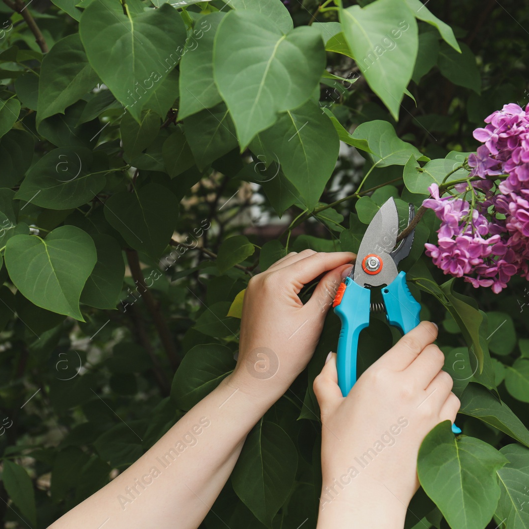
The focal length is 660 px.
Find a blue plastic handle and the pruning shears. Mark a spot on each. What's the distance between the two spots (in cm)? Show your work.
Blue plastic handle: at (403, 310), depth ≈ 61.5 cm
Pruning shears: at (369, 278), depth ≈ 60.4 cm
Offset in the image plane ≈ 4.4 cm
Depth offset = 61.5 − 60.4 = 1.1 cm
Straight-line distance = √(offset in the image plane² + depth offset²) = √(4.4² + 1.1²) = 4.5 cm
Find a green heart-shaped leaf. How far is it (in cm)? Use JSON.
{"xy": [264, 70], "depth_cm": 44.9}
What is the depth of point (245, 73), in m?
0.442
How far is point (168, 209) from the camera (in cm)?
67.9
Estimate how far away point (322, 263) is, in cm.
61.8
